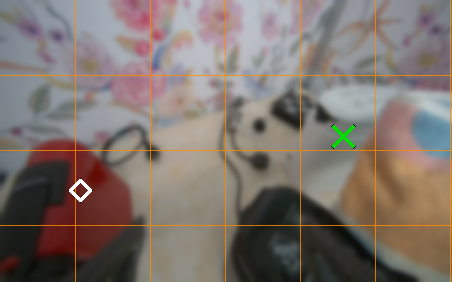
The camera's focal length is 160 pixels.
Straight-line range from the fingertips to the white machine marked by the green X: 30.2 cm.
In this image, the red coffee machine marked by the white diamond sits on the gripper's left.
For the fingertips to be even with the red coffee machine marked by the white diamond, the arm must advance 11.9 cm.
